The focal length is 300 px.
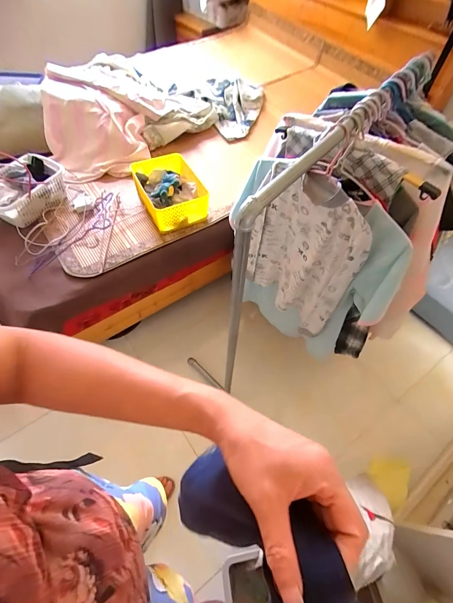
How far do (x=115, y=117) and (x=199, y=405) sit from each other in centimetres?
129.1

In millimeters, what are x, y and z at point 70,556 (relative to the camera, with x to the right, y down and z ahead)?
(-146, 239, 280)

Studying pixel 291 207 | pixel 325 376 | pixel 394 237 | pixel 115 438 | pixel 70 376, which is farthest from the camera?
pixel 325 376

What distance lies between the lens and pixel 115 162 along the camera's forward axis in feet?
3.89

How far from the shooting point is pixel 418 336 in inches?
52.76

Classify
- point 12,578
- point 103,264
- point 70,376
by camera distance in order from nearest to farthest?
point 12,578 < point 70,376 < point 103,264

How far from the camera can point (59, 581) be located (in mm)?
265

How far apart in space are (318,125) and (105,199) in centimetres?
81.7

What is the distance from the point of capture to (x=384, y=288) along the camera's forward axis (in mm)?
657

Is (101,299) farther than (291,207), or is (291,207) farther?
(101,299)

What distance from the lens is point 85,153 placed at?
1159 mm

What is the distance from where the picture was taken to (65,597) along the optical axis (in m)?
0.26

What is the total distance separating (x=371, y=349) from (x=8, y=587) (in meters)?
1.34

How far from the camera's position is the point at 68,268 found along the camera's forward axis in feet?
3.23

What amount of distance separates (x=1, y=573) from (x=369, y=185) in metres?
0.73

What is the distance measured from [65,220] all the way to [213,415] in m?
1.10

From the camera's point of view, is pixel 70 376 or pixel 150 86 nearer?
pixel 70 376

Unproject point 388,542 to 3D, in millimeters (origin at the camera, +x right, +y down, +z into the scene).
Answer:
(384, 572, 708)

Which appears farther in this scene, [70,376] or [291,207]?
[291,207]

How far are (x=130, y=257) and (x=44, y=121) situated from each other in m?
0.65

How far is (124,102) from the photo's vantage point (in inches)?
46.75

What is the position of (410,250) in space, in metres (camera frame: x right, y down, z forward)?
(0.364, -0.101, 0.591)

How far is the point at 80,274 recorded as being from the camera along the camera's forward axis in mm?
971
